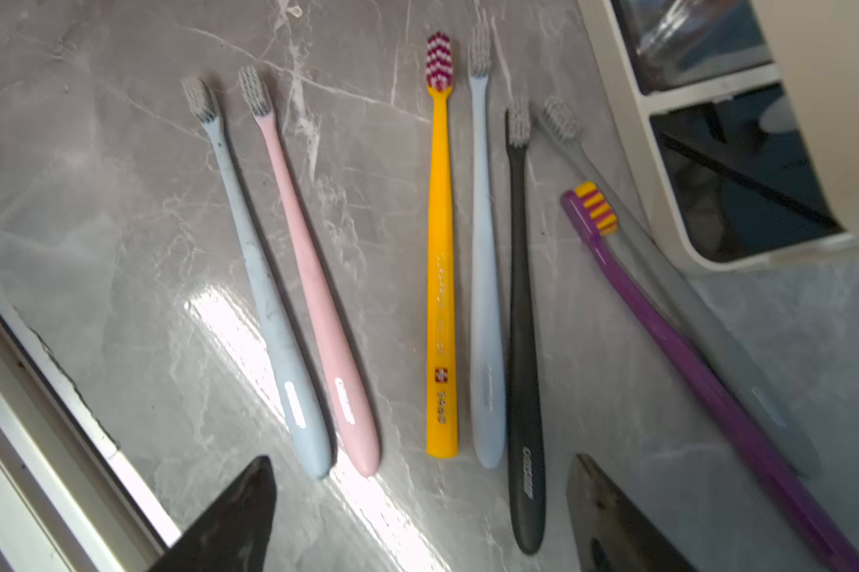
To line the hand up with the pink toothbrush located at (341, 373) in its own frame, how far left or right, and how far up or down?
Move the gripper 3.7 centimetres left and 3.6 centimetres down.
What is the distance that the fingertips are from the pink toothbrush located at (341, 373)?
About 8.9 centimetres straight-line.
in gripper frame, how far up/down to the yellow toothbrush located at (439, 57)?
It's 8.1 centimetres up in the gripper's frame.
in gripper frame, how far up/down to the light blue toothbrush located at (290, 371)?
Move 3.6 centimetres down.
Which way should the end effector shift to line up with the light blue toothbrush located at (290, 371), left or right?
Left, that's it.
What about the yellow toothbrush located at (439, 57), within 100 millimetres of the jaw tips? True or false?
false
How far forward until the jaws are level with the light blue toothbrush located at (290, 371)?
Close to 7.4 centimetres.
